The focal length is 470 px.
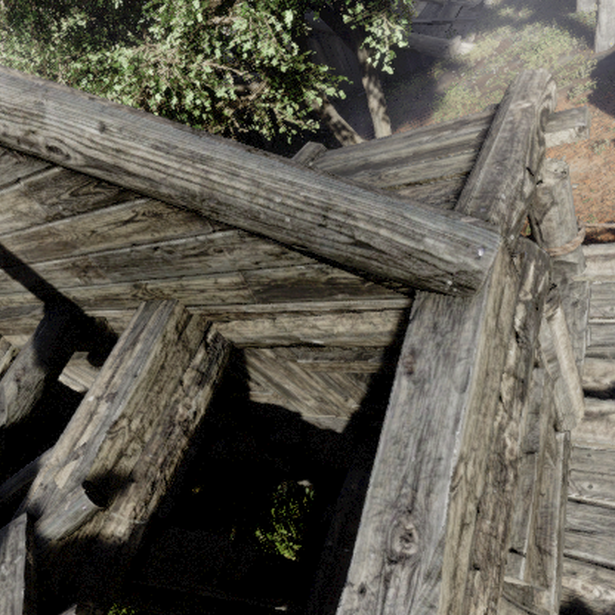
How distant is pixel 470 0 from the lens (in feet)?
63.8

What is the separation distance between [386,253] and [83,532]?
277 cm

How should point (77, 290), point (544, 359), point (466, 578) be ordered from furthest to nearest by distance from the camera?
point (77, 290) > point (544, 359) > point (466, 578)

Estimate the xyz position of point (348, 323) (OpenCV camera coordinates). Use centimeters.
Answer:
(29, 13, 353)

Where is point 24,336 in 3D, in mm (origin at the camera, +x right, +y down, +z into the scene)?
(-3714, 387, 5947)

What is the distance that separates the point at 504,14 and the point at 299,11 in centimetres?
1209

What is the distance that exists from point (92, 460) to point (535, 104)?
4.24 m

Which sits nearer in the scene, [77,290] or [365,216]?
[365,216]

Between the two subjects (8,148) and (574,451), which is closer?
(8,148)

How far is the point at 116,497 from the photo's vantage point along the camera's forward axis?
3306 millimetres

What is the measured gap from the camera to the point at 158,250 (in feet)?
11.4

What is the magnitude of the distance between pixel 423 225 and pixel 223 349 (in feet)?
7.64

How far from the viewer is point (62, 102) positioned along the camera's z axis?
8.83ft

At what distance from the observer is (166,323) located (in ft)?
12.7

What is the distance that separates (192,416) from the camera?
12.7 feet

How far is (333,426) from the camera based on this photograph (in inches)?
243

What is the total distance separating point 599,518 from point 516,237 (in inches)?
118

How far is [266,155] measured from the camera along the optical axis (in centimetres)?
269

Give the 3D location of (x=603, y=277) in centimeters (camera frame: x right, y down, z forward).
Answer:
(343, -30, 589)

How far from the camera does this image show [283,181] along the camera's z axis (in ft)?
8.44

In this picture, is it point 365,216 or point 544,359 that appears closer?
point 365,216

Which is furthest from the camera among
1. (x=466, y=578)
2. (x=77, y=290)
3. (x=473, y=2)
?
(x=473, y=2)

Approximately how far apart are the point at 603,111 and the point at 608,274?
25.9ft
